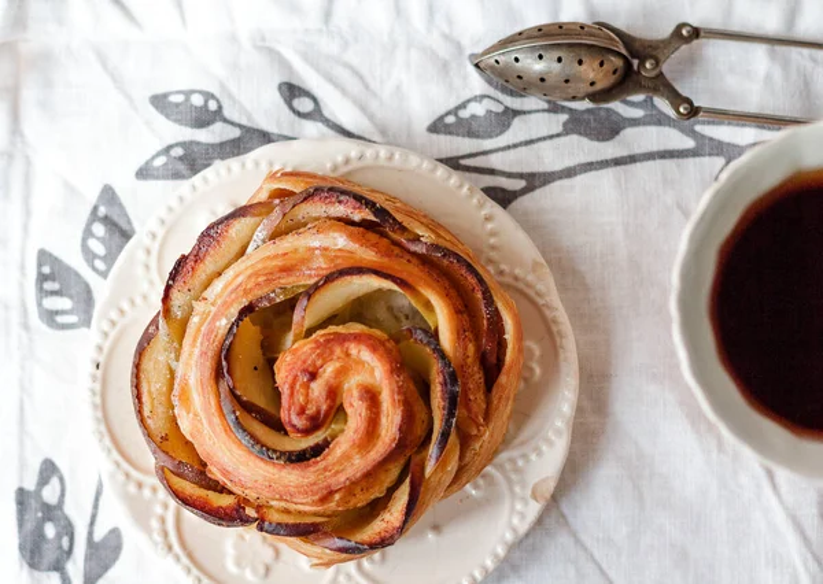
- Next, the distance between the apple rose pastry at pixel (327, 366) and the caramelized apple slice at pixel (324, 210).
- Approximately 4.6 cm.
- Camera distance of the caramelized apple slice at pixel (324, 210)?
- Approximately 39.9 cm.
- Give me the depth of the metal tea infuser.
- Approximately 44.0 cm.
